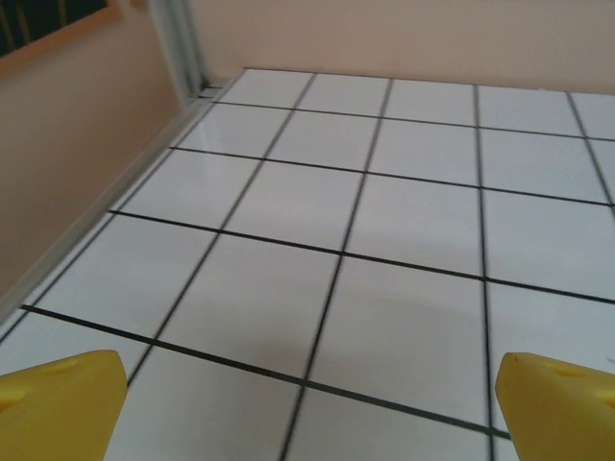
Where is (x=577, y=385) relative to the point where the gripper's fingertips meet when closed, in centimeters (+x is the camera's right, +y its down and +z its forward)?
(5.1, -0.5, -2.1)

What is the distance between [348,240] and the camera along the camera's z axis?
28.9 centimetres

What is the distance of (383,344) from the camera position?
229 mm

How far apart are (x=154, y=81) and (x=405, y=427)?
1.555 ft

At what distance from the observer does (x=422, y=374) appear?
21.5 centimetres

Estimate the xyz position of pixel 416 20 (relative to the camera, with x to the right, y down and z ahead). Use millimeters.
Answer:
(126, -242, 429)

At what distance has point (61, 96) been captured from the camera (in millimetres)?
354

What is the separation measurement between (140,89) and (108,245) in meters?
0.242

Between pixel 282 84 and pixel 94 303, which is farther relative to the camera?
pixel 282 84

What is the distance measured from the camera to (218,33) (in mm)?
500

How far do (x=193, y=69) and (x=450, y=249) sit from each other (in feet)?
1.413

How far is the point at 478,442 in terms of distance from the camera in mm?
189

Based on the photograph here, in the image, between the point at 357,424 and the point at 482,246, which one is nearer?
the point at 357,424

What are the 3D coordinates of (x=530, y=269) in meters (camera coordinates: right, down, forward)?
(0.156, 0.025, 0.262)

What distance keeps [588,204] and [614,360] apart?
0.140 metres

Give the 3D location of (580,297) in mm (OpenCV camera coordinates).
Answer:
(179, 42, 244)

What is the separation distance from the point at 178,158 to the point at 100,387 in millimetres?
324

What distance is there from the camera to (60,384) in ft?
0.240

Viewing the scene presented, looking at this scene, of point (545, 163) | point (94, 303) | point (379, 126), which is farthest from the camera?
point (379, 126)

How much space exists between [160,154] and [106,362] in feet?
1.104

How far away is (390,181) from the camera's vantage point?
1.105ft

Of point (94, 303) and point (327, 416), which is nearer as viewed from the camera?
point (327, 416)

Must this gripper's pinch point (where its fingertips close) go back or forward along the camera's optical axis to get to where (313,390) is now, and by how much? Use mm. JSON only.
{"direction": "forward", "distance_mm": 119}

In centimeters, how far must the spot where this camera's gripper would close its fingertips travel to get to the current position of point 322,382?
13.1

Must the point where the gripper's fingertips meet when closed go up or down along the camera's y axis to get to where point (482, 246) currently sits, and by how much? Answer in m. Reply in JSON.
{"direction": "up", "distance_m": 0.024}

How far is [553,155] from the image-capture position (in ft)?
1.150

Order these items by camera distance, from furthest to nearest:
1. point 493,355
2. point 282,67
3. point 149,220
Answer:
point 282,67
point 149,220
point 493,355
